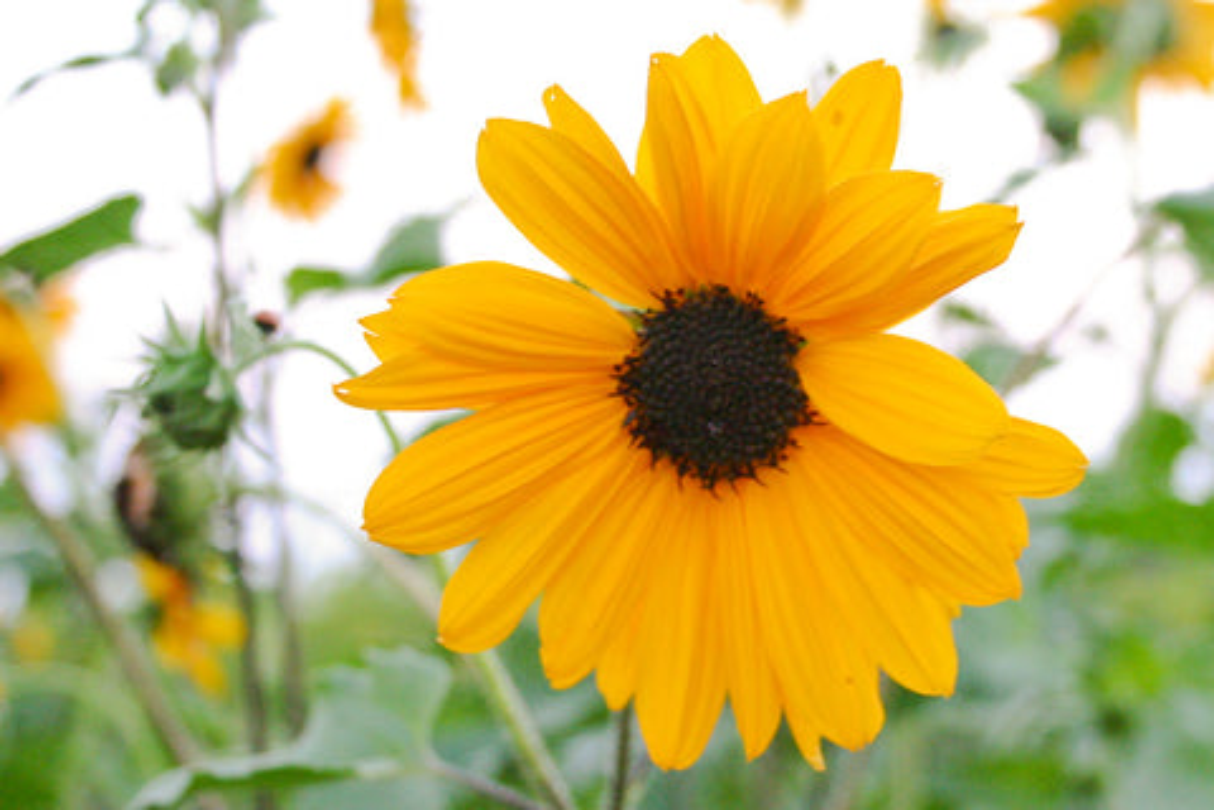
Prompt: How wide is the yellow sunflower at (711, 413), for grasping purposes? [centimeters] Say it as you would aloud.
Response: nine centimetres

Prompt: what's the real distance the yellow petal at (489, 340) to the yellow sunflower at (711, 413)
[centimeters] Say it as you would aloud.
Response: four centimetres

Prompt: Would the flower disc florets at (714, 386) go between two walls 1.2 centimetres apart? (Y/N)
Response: N

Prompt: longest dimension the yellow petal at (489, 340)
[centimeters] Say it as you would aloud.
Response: four centimetres

